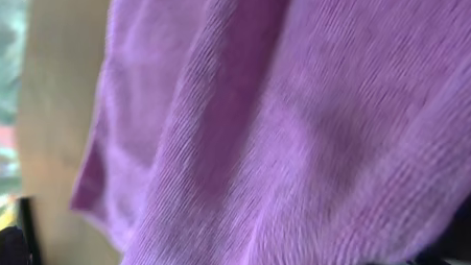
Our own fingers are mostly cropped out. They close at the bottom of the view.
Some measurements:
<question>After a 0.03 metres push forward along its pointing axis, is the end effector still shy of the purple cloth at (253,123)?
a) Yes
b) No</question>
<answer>a)</answer>
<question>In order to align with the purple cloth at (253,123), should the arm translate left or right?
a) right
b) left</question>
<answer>a)</answer>
